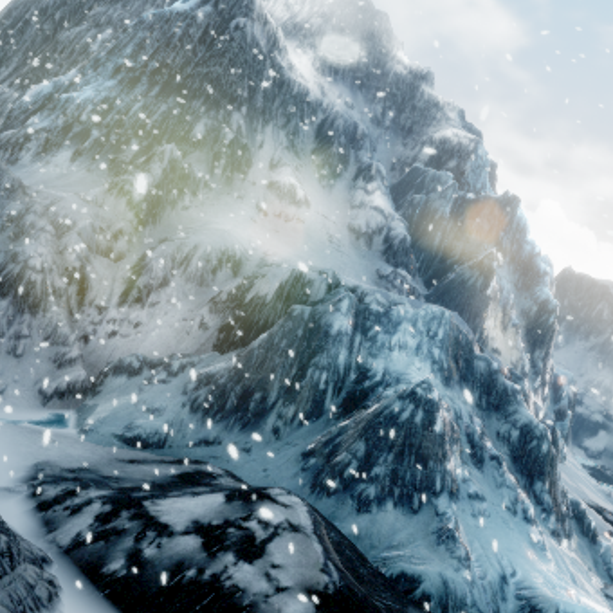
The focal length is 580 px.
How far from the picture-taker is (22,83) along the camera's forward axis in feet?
111

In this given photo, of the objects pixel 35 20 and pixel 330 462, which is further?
pixel 35 20

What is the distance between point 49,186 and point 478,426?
17.4 meters

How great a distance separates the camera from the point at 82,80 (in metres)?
26.1

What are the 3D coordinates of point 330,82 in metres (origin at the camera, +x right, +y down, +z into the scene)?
(1.70, -15.24, 37.52)

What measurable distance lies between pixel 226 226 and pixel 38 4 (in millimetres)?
25376

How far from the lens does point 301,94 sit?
3182 centimetres

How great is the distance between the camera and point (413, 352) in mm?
15439

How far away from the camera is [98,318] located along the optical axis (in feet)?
52.4

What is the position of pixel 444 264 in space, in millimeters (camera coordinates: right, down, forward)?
(7665, -2386, 30888)

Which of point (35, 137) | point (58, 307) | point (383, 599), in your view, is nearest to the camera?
point (383, 599)

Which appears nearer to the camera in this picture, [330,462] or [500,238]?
[330,462]

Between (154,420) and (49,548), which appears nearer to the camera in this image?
(49,548)

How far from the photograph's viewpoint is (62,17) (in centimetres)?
3628

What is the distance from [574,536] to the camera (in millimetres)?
14908

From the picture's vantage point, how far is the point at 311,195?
28.8 m

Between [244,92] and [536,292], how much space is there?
1987 centimetres

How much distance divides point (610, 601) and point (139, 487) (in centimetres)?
1042

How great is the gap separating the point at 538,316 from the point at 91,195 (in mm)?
24325

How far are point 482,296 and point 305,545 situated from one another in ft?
73.2

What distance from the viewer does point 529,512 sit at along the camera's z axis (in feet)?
43.4

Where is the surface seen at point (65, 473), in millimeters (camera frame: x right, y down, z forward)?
(-3751, 2575, 10535)

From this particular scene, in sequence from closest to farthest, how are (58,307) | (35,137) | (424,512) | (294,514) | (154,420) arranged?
(294,514)
(424,512)
(154,420)
(58,307)
(35,137)
